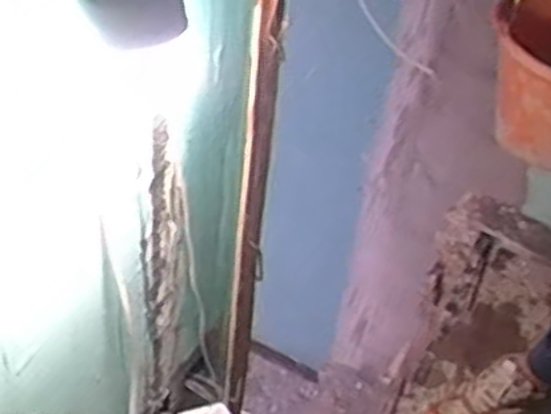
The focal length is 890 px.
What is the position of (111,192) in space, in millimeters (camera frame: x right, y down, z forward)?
(-186, -16, 1015)

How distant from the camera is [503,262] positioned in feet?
6.868

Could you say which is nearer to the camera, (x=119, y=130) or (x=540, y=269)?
(x=119, y=130)

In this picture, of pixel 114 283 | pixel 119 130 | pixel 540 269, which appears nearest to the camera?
pixel 119 130

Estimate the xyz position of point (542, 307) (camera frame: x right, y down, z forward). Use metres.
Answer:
(0.611, 0.231, 2.046)

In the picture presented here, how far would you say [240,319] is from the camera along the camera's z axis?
5.168ft

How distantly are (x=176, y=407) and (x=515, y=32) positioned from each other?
805 millimetres

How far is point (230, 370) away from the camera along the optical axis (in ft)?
5.258

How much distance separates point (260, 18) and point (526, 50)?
454 millimetres

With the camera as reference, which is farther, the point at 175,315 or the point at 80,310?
the point at 175,315

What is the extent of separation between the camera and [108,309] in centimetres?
110.0

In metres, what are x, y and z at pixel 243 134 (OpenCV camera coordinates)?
(-0.046, -0.103, 1.268)

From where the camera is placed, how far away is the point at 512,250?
2.202 m

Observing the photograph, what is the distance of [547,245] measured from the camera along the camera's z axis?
218.7 cm

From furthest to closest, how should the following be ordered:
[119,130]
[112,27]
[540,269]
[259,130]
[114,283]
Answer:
[540,269] > [259,130] > [114,283] > [119,130] > [112,27]

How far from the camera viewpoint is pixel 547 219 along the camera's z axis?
265.8cm

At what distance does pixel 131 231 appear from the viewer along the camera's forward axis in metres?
1.079

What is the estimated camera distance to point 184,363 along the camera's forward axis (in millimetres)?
1430

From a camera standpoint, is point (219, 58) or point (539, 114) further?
point (539, 114)

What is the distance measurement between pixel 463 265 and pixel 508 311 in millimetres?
183

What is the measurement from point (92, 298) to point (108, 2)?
0.442 m

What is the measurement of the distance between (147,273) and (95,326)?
108 millimetres

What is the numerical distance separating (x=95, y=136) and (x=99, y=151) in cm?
2.1
